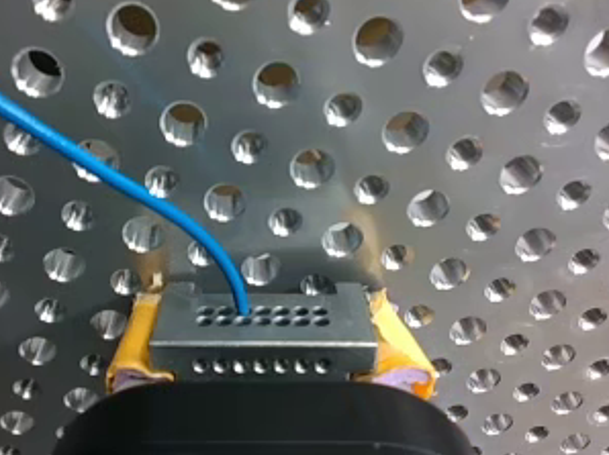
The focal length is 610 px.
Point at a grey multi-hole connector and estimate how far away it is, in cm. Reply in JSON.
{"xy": [303, 339], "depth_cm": 10.5}
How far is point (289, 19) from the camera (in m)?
0.112
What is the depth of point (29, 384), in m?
0.164
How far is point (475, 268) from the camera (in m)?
0.147
